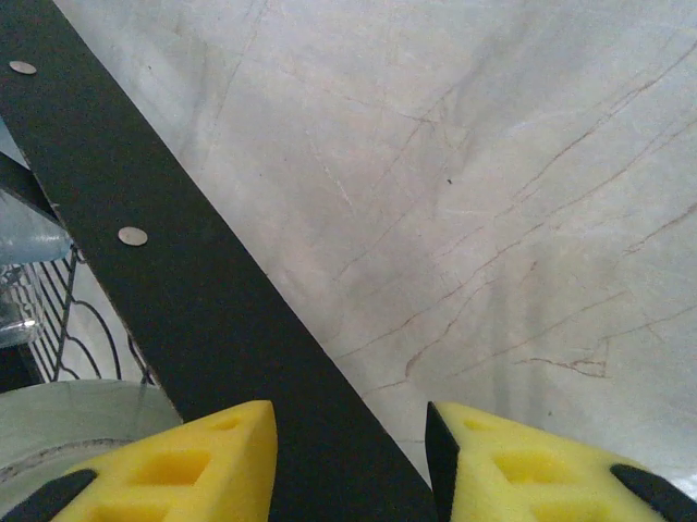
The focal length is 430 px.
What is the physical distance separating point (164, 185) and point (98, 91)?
0.199ft

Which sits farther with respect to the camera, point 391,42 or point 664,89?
point 391,42

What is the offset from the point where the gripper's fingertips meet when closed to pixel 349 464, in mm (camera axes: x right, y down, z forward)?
(0, 15, 13)

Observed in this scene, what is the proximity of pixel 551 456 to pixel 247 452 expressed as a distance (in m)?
0.049

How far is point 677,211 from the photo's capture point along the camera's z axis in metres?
0.089

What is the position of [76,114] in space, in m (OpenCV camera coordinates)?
(-0.096, -0.053, 0.153)

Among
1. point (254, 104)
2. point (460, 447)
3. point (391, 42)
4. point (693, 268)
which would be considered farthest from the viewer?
point (254, 104)

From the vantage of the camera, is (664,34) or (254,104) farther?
(254,104)

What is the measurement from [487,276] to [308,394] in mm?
58

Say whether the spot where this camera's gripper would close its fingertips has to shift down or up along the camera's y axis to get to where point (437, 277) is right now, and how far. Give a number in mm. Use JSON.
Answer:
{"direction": "up", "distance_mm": 30}

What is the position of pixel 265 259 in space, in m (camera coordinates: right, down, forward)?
(-0.032, -0.001, 0.176)

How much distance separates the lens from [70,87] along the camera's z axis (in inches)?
6.42

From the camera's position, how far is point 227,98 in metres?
0.173

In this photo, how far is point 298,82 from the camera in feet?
0.485

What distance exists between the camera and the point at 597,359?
10.4cm

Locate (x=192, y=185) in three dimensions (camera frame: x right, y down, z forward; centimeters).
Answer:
(-5.4, -2.7, 15.2)

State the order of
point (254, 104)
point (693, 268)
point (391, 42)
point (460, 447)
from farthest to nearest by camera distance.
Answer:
point (254, 104)
point (391, 42)
point (693, 268)
point (460, 447)

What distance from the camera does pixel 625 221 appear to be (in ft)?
0.312

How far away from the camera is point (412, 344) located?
138 mm

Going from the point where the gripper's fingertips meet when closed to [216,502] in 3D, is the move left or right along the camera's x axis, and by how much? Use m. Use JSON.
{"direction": "left", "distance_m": 0.018}

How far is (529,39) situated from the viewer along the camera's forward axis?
0.101 meters

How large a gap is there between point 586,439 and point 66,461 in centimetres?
13.4

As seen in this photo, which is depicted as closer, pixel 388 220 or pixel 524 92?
pixel 524 92

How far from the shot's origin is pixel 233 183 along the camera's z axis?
180 millimetres

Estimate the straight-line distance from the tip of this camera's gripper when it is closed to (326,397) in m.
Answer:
0.025

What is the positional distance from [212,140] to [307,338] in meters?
0.104

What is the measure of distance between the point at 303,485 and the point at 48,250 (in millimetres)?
220
